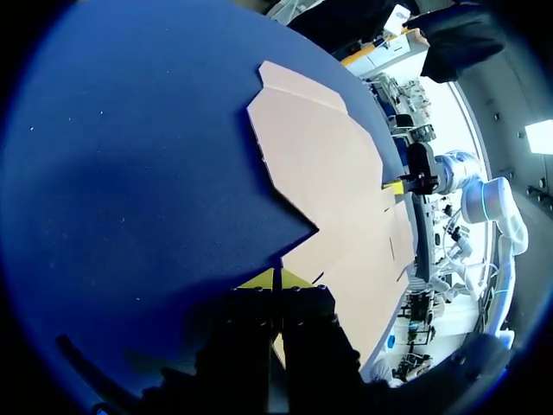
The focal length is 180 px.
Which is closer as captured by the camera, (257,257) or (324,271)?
(257,257)

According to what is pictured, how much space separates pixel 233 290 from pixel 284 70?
230mm

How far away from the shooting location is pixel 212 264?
8.8 centimetres

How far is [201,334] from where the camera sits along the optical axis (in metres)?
0.072

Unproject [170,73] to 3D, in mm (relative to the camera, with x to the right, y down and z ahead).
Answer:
(-77, -93, 89)

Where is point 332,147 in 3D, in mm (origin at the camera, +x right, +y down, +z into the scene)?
(61, -63, 193)

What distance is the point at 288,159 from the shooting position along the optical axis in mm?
142

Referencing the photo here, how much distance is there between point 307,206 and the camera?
0.466 ft

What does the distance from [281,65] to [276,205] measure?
183 mm

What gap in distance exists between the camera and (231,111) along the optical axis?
0.118 metres

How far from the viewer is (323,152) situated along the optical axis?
0.178m

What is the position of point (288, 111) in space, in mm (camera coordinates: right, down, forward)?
(10, -87, 159)

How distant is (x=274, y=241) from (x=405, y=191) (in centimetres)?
29.1

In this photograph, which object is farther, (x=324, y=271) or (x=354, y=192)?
(x=354, y=192)

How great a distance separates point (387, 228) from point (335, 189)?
0.511 ft

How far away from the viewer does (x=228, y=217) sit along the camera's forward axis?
100 mm

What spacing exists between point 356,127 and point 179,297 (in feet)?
1.062

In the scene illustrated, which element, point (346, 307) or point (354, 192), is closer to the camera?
point (346, 307)

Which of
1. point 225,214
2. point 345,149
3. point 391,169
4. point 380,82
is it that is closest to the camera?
point 225,214

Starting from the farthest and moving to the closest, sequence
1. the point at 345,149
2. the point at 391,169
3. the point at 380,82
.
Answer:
the point at 380,82, the point at 391,169, the point at 345,149

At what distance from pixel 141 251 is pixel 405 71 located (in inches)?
214.68

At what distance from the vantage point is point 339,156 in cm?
19.8

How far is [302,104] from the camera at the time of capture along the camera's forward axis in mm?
180
